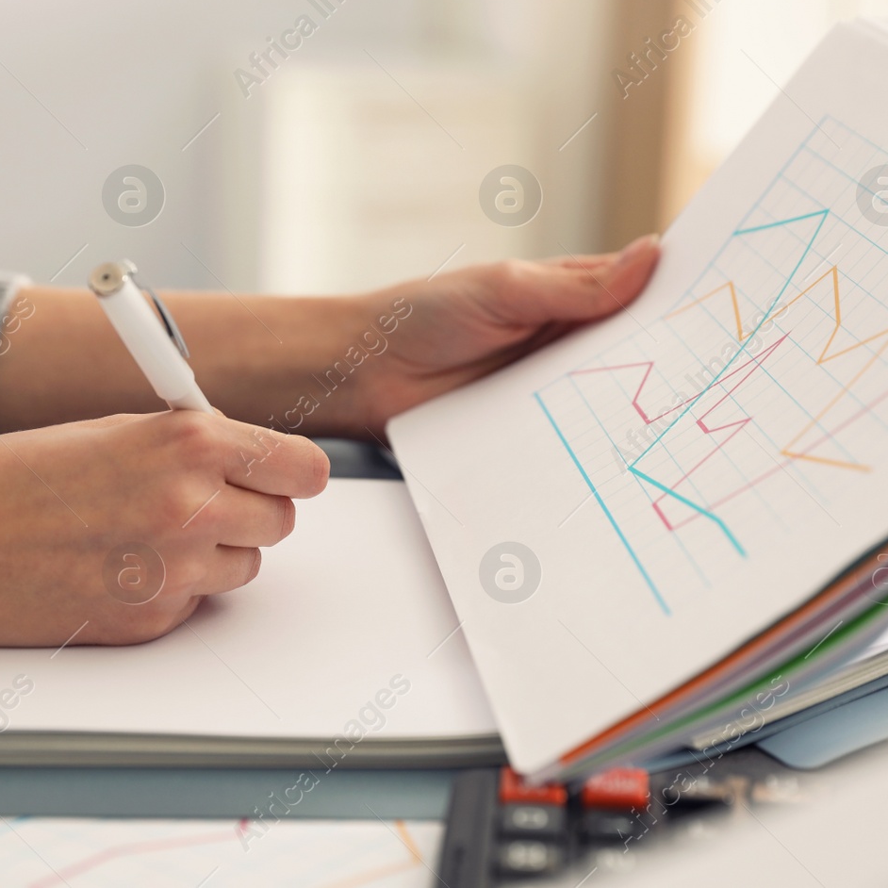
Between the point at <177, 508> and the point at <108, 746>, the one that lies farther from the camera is the point at <177, 508>.
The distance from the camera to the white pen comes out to 52.3 cm.
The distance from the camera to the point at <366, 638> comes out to 53.6 cm.
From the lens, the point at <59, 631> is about 53.9 cm away.
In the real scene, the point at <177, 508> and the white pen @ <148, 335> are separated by 6.5 cm, point to point.
